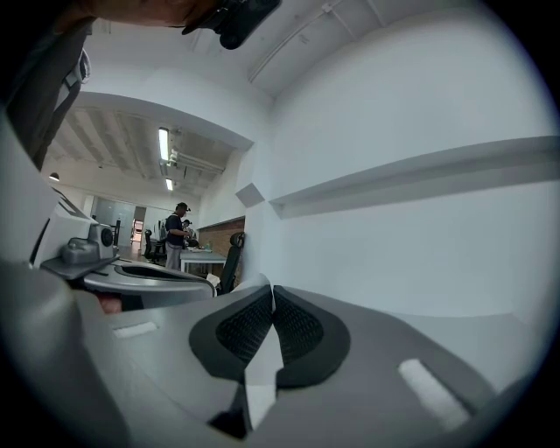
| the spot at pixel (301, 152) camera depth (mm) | 990 |
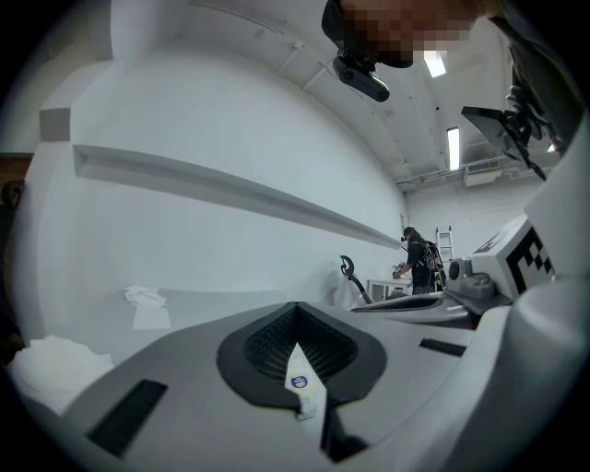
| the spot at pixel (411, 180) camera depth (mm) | 2915 |
